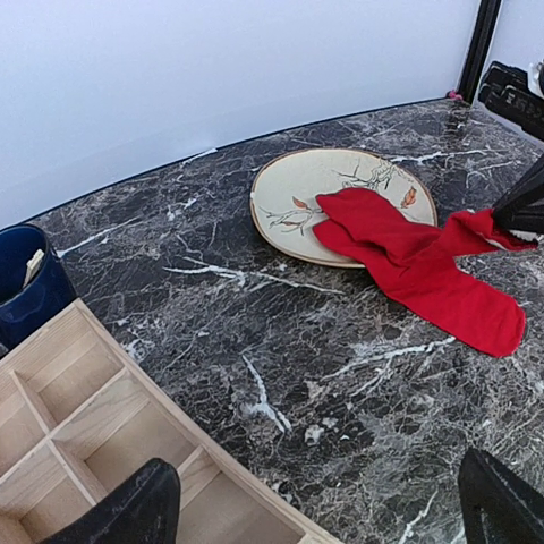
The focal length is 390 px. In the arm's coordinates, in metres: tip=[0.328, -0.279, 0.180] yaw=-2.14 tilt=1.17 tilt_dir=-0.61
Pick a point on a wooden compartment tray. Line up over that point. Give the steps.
Wooden compartment tray: at (77, 380)
Where the gripper would land: (298, 523)
Offset right in the image ≈ -0.178 m
Offset up in the image ≈ 0.098 m
Image right, in the arm's axes = (cos(yaw), sin(yaw)) = (cos(-2.14), sin(-2.14)) = (-0.539, -0.842)
Image up, in the arm's axes = (-sin(yaw), cos(yaw)) = (0.842, -0.539)
Move = offset right · image right + offset up · image up = -0.178 · (-0.539, -0.842) + 0.098 · (0.842, -0.539) = (0.178, 0.097) m
New position = tip + move = (0.328, -0.279) + (0.178, 0.097) = (0.506, -0.182) m
Length of the move = √(0.178² + 0.097²) = 0.203 m
Lined up before moving (within 0.02 m)? 0.203 ≥ 0.02, so no
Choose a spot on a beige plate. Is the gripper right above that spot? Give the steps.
Beige plate: at (287, 212)
Where the gripper would land: (298, 523)
Offset right in the image ≈ -0.014 m
Offset up in the image ≈ 0.298 m
Image right, in the arm's axes = (cos(yaw), sin(yaw)) = (cos(-2.14), sin(-2.14)) = (-0.539, -0.842)
Image up, in the arm's axes = (-sin(yaw), cos(yaw)) = (0.842, -0.539)
Move = offset right · image right + offset up · image up = -0.014 · (-0.539, -0.842) + 0.298 · (0.842, -0.539) = (0.258, -0.149) m
New position = tip + move = (0.328, -0.279) + (0.258, -0.149) = (0.586, -0.428) m
Length of the move = √(0.258² + (-0.149)²) = 0.298 m
Lined up (within 0.02 m)? 0.298 ≥ 0.02, so no
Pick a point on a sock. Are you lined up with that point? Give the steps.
Sock: at (407, 255)
Where the gripper would land: (298, 523)
Offset right in the image ≈ 0.093 m
Offset up in the image ≈ 0.215 m
Image right, in the arm's axes = (cos(yaw), sin(yaw)) = (cos(-2.14), sin(-2.14)) = (-0.539, -0.842)
Image up, in the arm's axes = (-sin(yaw), cos(yaw)) = (0.842, -0.539)
Move = offset right · image right + offset up · image up = 0.093 · (-0.539, -0.842) + 0.215 · (0.842, -0.539) = (0.131, -0.194) m
New position = tip + move = (0.328, -0.279) + (0.131, -0.194) = (0.459, -0.473) m
Length of the move = √(0.131² + (-0.194)²) = 0.234 m
Lined up (within 0.02 m)? 0.234 ≥ 0.02, so no
